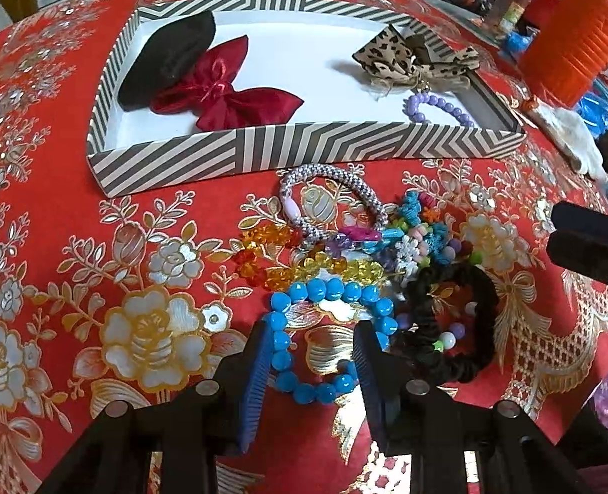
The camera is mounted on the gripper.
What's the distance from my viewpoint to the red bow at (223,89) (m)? The red bow at (223,89) sits about 0.176 m away.
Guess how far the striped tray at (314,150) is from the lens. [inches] It's roughly 6.7 in from the lens.
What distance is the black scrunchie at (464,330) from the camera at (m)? 0.145 m or so.
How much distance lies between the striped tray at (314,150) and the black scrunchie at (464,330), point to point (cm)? Roughly 13.1 cm.
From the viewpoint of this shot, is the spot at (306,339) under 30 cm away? Yes.
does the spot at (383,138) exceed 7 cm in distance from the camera Yes.
